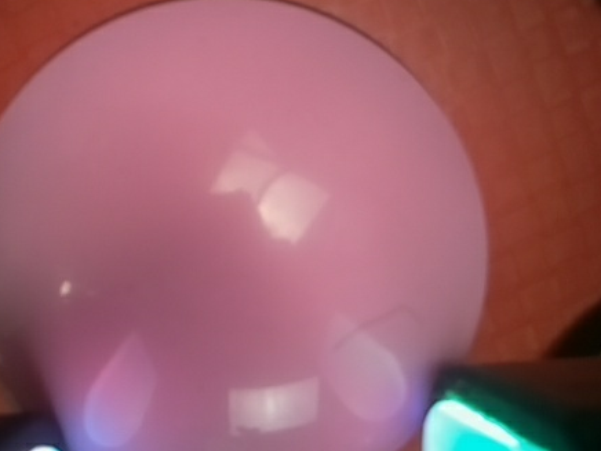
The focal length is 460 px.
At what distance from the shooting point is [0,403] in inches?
3.20

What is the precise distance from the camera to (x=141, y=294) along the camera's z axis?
5.9cm

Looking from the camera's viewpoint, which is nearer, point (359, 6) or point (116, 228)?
point (116, 228)

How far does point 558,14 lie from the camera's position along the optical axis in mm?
97

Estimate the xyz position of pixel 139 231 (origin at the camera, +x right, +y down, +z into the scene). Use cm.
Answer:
(-2.1, 0.1, 5.9)

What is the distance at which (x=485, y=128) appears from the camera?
95 millimetres

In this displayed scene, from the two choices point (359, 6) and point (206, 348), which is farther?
point (359, 6)

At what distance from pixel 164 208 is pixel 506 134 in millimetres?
71

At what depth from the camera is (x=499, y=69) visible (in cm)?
9.5

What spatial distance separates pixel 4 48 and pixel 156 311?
0.060 meters

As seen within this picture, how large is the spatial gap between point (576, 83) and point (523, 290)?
0.144ft

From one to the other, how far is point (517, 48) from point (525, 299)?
0.051 meters

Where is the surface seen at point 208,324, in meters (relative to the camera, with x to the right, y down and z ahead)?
(-0.012, 0.013, 0.061)

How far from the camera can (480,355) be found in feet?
0.322

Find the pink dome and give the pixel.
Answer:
(221,246)

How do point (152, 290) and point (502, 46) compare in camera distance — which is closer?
point (152, 290)

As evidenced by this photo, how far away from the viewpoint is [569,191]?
99 mm

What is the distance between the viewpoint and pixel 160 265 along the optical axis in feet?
0.195
